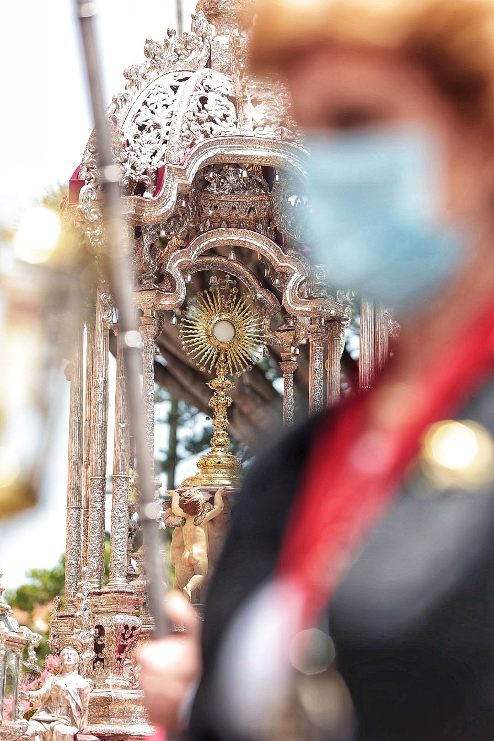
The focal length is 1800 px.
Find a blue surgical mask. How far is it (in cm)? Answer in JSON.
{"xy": [381, 213], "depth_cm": 121.6}
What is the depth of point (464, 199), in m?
1.201
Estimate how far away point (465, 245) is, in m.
1.201
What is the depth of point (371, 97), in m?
1.203
